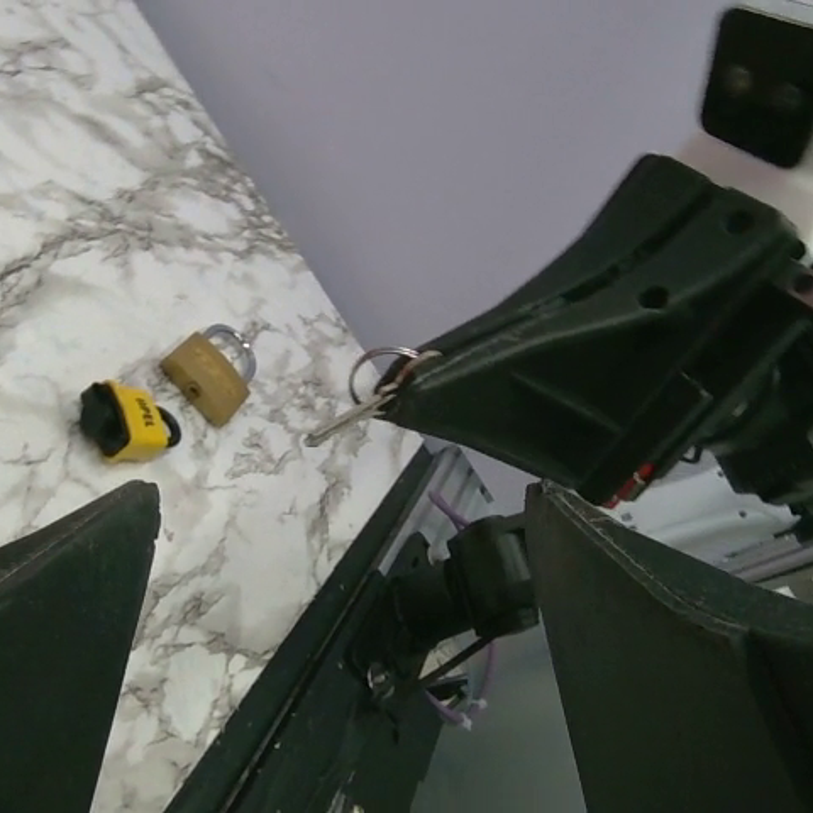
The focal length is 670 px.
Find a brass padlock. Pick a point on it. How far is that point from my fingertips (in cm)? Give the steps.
Where the fingertips would meet: at (338, 498), depth: about 14.9 cm
Brass padlock: at (199, 368), depth: about 50.0 cm
Forward = object depth - fingertip depth = 50.0 - 14.9 = 35.1 cm
Right of the fingertips: about -12.0 cm
Down from the fingertips: about -5.4 cm
Distance = sqrt(forward^2 + right^2 + down^2) = sqrt(35.1^2 + (-12.0)^2 + (-5.4)^2) = 37.5 cm
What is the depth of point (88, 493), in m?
0.39
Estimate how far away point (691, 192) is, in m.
0.20
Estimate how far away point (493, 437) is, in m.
0.20
